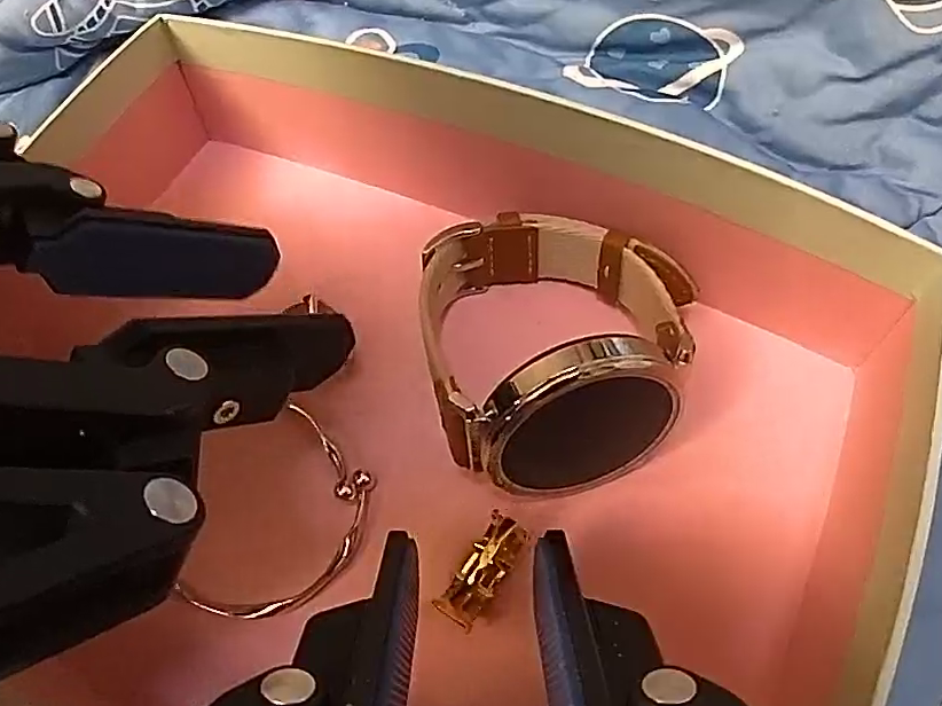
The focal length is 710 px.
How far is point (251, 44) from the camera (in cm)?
15.3
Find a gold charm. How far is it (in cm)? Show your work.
Pixel: (488, 563)
Opposite edges: (452, 618), (515, 522)
Size in the image = √((515 − 452)² + (618 − 522)²) = 115 px
True size ≈ 2.3 cm
Distance = focal length × true size / size in the image = 710 × 2.3 / 115 = 14.2 cm
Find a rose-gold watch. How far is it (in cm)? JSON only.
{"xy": [578, 413], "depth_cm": 12.2}
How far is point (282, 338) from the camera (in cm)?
12.5
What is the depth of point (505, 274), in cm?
16.5
